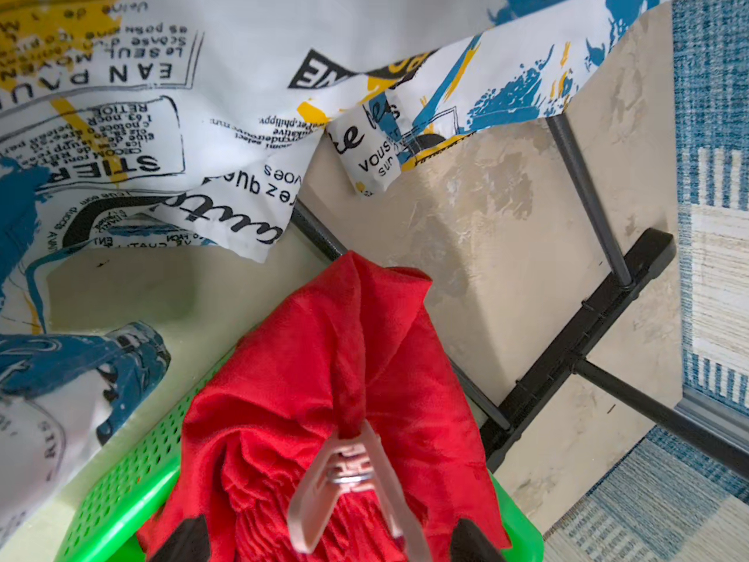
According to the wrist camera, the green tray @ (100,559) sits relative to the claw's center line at 8cm down.
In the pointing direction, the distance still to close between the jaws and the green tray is 4cm.
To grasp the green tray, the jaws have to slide left.
